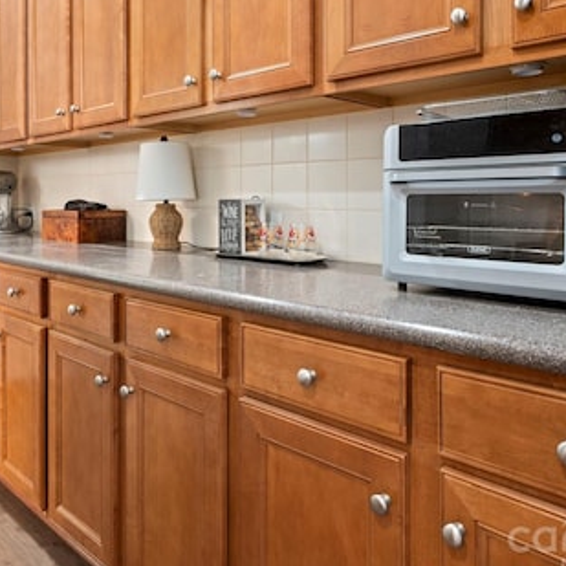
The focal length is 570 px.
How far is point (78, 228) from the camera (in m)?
2.43
